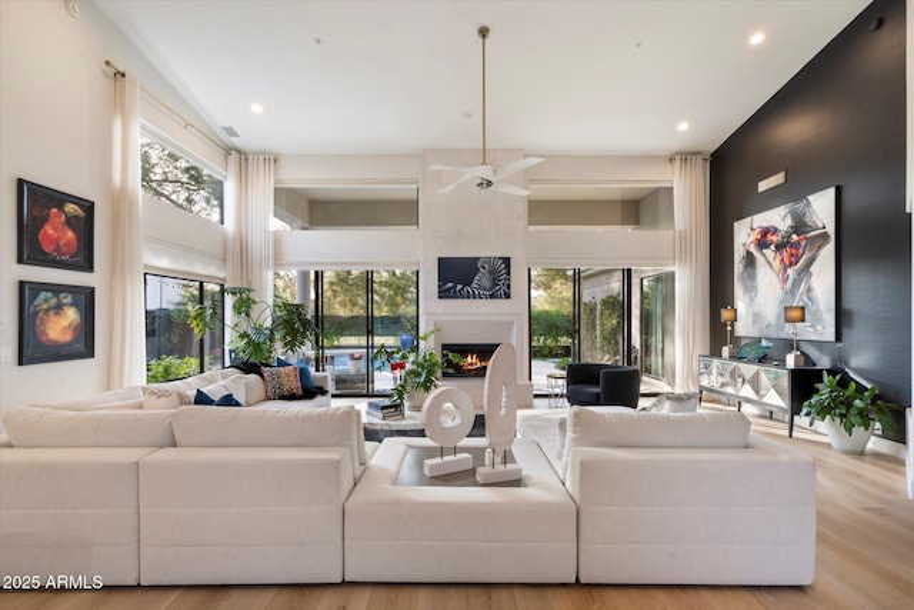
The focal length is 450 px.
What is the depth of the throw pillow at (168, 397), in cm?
306.9
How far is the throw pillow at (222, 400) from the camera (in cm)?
317.6
